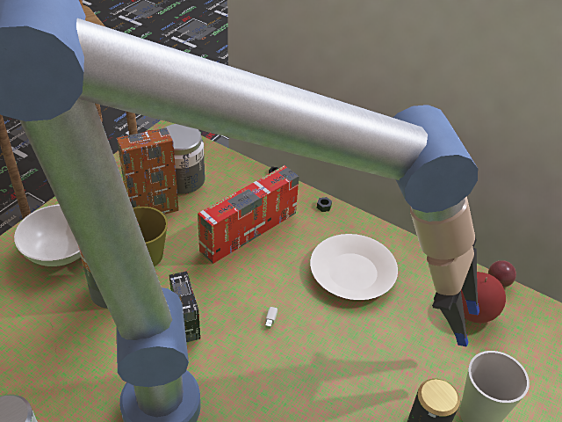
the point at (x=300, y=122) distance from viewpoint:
63.8cm
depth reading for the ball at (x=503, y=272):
111.9cm
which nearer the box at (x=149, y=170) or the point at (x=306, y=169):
the box at (x=149, y=170)
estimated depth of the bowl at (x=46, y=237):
117.7cm
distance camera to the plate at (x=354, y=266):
116.3cm
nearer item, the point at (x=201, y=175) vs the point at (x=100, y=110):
the point at (x=201, y=175)
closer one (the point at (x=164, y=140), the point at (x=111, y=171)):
the point at (x=111, y=171)
